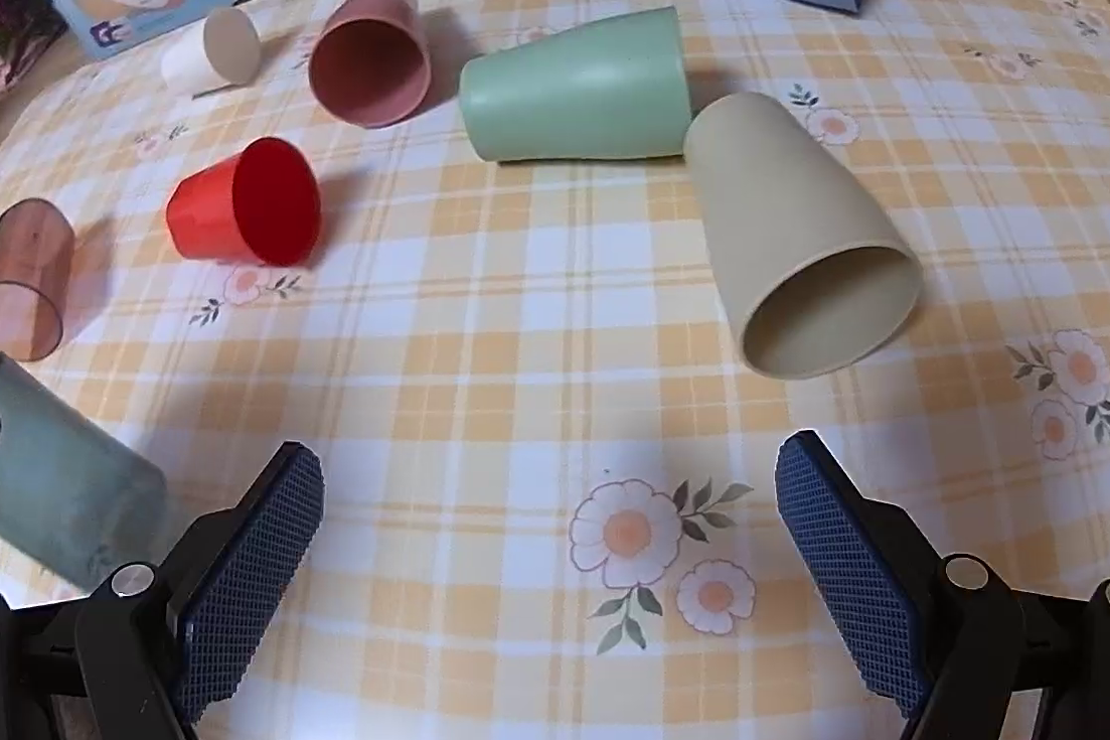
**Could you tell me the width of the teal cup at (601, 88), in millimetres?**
approx. 61 mm

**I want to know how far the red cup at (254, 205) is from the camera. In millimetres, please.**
approx. 275 mm

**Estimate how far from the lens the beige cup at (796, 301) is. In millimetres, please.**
approx. 233 mm

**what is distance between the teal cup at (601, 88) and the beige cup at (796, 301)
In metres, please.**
approx. 0.122 m

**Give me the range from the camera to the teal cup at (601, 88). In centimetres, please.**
approx. 26.1 cm

